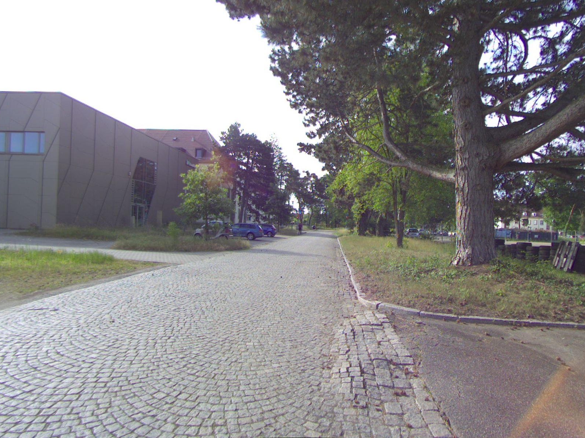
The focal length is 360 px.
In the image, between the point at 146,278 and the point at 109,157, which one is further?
the point at 109,157

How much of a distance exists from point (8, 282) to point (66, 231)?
53.9 feet

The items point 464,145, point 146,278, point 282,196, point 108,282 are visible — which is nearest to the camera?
point 108,282

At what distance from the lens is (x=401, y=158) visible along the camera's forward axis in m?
13.8

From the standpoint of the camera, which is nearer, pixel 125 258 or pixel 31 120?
pixel 125 258

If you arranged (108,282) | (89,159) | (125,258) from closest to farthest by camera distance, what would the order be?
1. (108,282)
2. (125,258)
3. (89,159)

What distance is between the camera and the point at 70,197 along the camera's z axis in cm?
2862

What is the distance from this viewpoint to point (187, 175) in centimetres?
2254

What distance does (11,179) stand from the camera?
90.0ft

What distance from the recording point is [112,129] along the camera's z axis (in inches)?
1323

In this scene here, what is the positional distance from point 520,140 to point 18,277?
40.0ft

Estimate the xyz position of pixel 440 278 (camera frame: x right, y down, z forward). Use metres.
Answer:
(3.26, 1.26, 7.80)

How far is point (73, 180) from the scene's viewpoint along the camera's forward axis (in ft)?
95.7

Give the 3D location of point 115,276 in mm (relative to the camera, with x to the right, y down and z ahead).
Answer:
(-4317, 1359, 8924)

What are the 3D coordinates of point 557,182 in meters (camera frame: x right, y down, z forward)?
(8.82, -1.17, 11.74)

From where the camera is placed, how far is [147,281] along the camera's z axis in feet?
26.9

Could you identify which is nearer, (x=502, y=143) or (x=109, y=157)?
(x=502, y=143)

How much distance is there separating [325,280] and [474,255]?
386 cm

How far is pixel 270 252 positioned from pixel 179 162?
3535 cm

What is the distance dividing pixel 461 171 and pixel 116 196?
32827 millimetres

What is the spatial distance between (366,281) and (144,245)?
12.9 meters

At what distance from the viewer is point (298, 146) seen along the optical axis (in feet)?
125

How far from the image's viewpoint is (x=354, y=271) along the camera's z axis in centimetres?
1084
